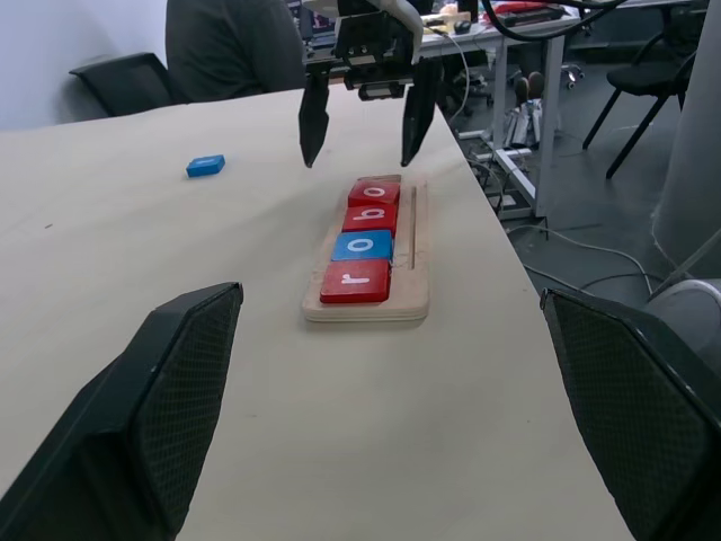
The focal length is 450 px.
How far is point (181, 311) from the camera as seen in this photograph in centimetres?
7.7

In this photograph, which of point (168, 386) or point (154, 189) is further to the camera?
point (154, 189)

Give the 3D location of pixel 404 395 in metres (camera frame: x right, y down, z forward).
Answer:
(0.017, 0.047, 0.167)

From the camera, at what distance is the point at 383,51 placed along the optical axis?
294 millimetres

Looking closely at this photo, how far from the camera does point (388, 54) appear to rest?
0.296m

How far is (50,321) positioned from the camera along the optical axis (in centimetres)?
24.3

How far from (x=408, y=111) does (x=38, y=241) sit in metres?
0.303

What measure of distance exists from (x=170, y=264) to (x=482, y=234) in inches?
7.67

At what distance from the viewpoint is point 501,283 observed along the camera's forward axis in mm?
216

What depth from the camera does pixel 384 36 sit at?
28.9 cm

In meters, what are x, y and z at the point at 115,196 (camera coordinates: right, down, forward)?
(-0.229, -0.070, 0.408)

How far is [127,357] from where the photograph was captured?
0.067 meters

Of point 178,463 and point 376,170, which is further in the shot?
point 376,170

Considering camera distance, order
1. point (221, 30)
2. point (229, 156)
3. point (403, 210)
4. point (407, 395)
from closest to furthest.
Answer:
point (407, 395) < point (403, 210) < point (229, 156) < point (221, 30)

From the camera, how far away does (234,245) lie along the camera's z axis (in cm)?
29.2

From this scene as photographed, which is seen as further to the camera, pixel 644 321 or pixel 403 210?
pixel 403 210

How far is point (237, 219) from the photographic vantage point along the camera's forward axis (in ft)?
1.065

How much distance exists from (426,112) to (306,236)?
0.392 ft

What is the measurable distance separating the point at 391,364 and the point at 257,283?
10.2 centimetres

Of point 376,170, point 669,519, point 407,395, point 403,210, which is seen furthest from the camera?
point 376,170

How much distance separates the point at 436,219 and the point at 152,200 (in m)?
0.255

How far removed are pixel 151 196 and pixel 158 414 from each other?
1.238 feet

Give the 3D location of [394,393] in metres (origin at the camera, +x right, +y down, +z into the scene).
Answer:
(0.013, 0.047, 0.168)
